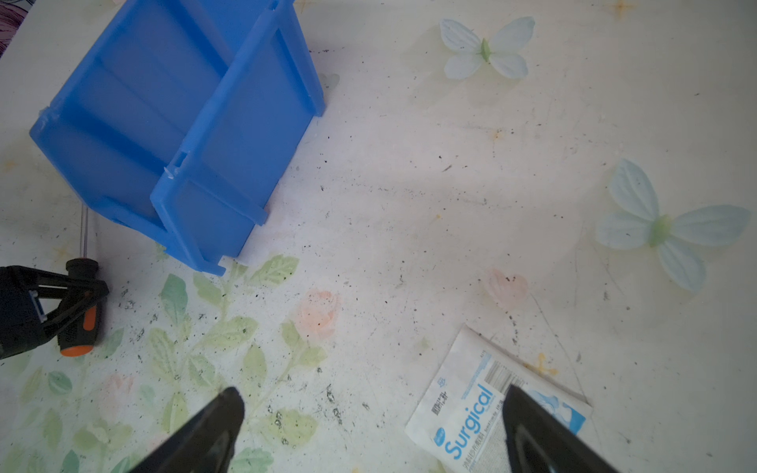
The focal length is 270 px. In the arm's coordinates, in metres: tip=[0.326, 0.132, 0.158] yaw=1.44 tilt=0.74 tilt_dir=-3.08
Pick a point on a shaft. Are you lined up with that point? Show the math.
Shaft: at (85, 229)
Spot straight below the gripper: (397, 353)
Offset right in the image: about -0.382 m
Offset up in the image: about 0.133 m
Image right, in the arm's axes = (cos(yaw), sin(yaw)) = (cos(1.44), sin(1.44)) = (0.130, 0.991)
Image up, in the arm's axes = (-sin(yaw), cos(yaw)) = (-0.991, 0.130)
Move = offset right * image right + offset up * image up = -0.382 * (0.130, 0.991) + 0.133 * (-0.991, 0.130) = (-0.181, -0.361) m
Target = tip + move = (0.326, 0.132) + (-0.181, -0.361) = (0.145, -0.229) m
Length of the move = sqrt((-0.181)^2 + (-0.361)^2) = 0.404 m
Lined up (within 0.02 m)? 0.404 >= 0.02, so no
